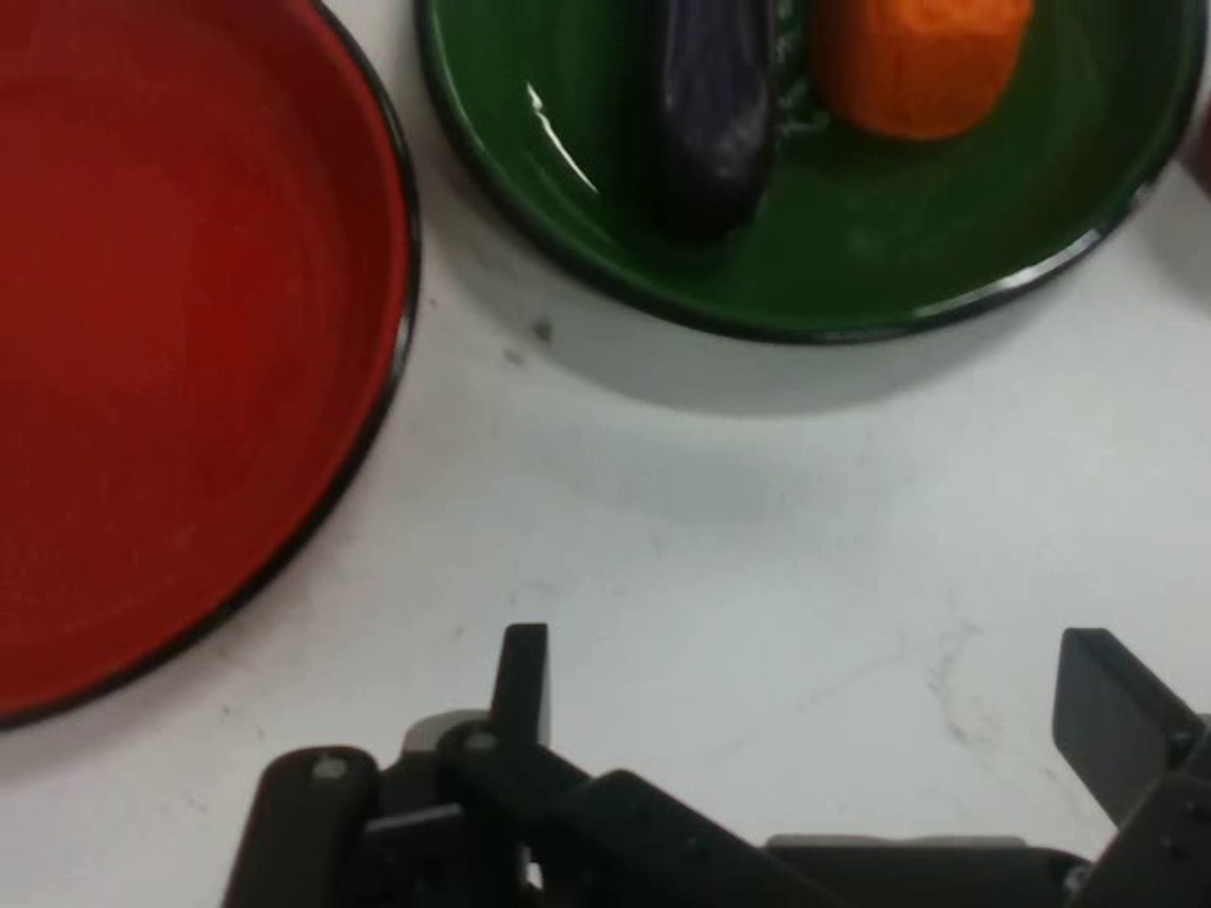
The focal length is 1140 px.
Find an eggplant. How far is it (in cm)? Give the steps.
Pixel: (712, 46)
Edge pixels: (655, 118), (774, 118)
Apparent size = 774 − 655 = 119 px
Real size ≈ 3.1 cm
Depth = focal length × real size / apparent size = 1140 × 3.1 / 119 = 29.7 cm
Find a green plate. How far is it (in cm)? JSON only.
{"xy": [880, 237], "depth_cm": 32.7}
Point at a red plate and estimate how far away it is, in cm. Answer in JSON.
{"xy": [212, 241], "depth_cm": 33.3}
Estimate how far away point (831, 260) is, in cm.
32.5
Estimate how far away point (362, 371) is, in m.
0.297
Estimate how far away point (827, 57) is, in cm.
32.5
